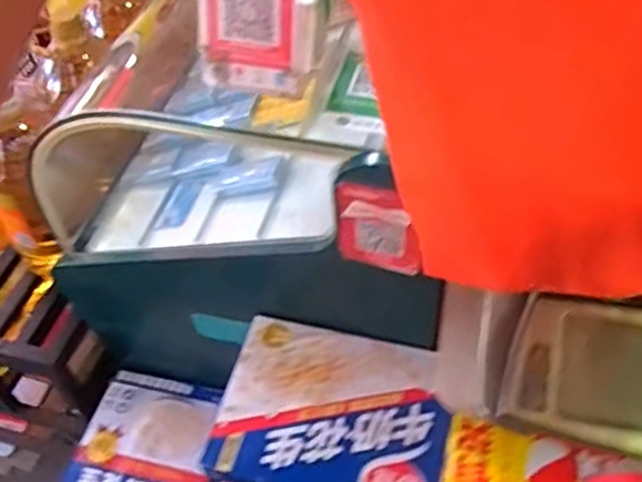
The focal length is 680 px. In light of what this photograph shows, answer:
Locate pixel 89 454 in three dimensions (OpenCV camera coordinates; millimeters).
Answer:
(-356, 328, 1076)

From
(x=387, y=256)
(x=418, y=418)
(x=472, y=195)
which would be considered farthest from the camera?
(x=418, y=418)

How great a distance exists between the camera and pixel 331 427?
811 millimetres

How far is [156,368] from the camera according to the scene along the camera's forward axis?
1.20m

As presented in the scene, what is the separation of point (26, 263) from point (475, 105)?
1017 mm

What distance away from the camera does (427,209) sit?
1.381ft

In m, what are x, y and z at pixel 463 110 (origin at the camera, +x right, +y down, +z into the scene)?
(0.067, -0.061, 0.313)

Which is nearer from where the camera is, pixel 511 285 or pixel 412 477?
pixel 511 285

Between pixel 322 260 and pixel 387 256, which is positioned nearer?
pixel 387 256

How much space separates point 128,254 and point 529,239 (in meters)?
0.65

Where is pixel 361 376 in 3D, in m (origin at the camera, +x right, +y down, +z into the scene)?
(0.051, 0.167, 0.848)

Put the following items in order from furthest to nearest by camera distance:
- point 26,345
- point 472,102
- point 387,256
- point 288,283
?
point 26,345 → point 288,283 → point 387,256 → point 472,102

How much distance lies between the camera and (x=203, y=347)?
1206 millimetres

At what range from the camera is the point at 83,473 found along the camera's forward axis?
3.421 ft

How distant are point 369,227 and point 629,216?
1.203 feet

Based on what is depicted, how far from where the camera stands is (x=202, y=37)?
69.0cm

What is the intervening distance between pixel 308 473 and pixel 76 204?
1.792ft

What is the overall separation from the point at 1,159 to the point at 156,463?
51.0 centimetres

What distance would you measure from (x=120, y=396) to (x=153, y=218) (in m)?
0.35

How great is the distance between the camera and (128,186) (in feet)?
3.33

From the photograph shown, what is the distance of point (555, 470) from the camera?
599 millimetres

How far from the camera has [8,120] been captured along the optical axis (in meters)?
0.93

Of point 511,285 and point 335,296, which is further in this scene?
point 335,296
